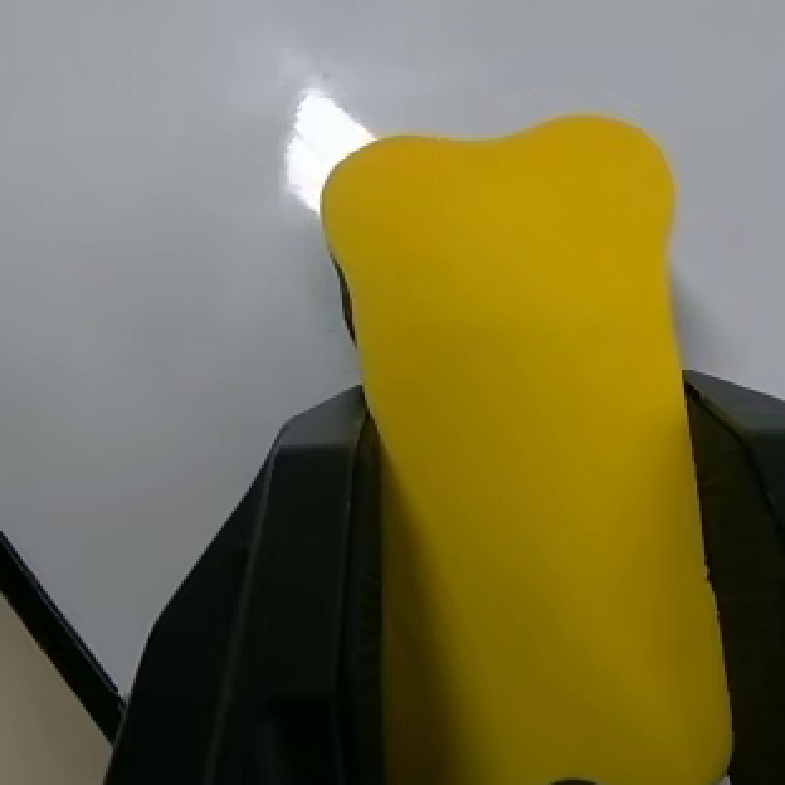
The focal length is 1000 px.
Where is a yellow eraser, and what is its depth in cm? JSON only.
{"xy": [549, 605], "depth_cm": 8.2}
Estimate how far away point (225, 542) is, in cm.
7.3
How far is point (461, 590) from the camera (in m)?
0.08
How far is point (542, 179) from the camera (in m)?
0.10
